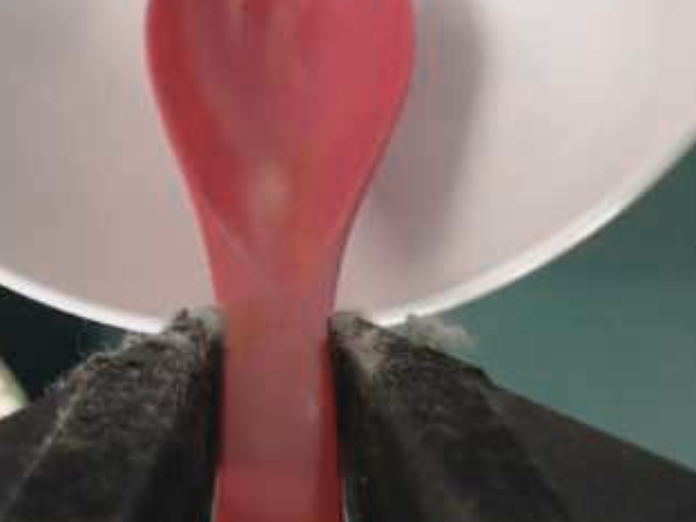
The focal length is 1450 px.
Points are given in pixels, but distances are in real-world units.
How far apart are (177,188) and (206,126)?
4.0 centimetres

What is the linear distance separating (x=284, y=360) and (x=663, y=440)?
0.119 m

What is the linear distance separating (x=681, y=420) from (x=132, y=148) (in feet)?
0.356

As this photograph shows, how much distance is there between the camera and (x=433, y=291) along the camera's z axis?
0.639 ft

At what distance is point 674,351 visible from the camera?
10.05 inches

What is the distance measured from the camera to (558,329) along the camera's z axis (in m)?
0.259

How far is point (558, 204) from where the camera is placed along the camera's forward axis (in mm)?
193

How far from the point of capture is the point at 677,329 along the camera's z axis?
25.4 centimetres

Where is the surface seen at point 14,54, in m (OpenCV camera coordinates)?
(-0.053, -0.033, 0.227)

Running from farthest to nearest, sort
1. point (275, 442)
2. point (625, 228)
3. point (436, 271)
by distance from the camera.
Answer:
1. point (625, 228)
2. point (436, 271)
3. point (275, 442)

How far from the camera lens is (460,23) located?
223 mm

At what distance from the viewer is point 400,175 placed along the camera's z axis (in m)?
0.214

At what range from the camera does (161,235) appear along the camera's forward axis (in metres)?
0.212

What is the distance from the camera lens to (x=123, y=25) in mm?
235

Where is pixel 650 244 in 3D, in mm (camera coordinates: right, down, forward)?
(51, -3, 250)

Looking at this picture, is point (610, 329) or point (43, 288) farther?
point (610, 329)

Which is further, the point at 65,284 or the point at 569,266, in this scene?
the point at 569,266

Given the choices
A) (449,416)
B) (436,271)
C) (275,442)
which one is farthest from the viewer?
(436,271)

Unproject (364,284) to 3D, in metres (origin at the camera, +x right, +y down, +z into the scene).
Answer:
(0.002, 0.003, 0.200)

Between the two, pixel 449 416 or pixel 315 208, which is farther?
pixel 315 208

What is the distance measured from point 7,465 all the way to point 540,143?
116 millimetres

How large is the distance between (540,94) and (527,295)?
59mm

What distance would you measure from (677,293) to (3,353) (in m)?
0.130
